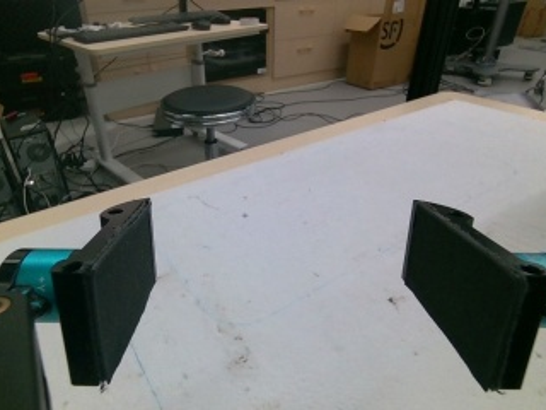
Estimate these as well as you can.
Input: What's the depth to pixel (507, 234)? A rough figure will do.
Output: 347 mm
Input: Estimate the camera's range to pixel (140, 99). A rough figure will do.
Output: 1801 mm
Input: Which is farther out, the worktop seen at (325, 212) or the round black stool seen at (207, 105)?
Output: the round black stool
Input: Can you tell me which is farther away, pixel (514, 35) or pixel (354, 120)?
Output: pixel (514, 35)
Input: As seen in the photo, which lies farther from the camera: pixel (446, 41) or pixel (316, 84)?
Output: pixel (316, 84)
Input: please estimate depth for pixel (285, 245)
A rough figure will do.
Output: 328 mm
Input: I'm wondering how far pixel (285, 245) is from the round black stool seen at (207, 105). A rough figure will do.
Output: 930 mm
